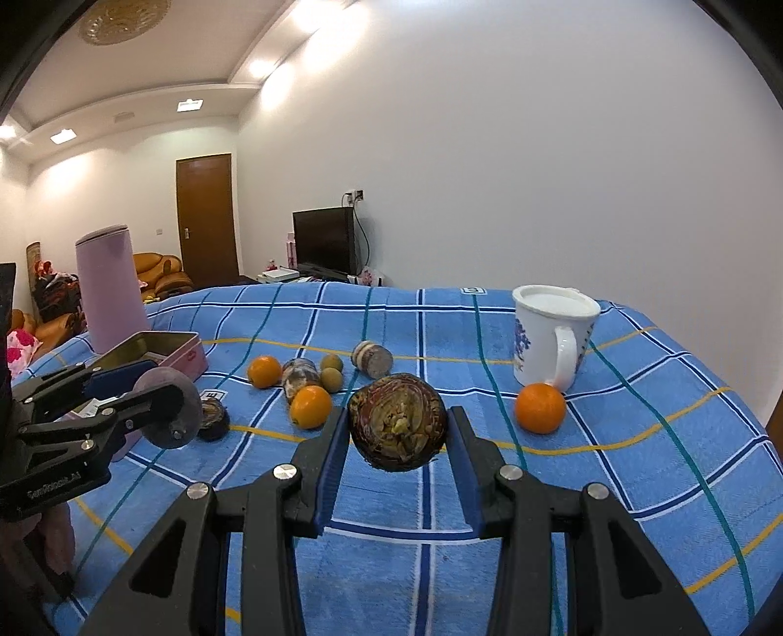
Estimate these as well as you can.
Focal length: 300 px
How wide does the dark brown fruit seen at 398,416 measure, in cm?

approximately 3.7 centimetres

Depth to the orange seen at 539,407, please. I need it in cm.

approximately 22.6 centimetres

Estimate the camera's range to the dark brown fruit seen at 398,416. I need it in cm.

approximately 10.7 centimetres

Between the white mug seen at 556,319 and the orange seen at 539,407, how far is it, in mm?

approximately 84 millimetres

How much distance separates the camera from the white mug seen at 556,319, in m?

approximately 0.250 metres

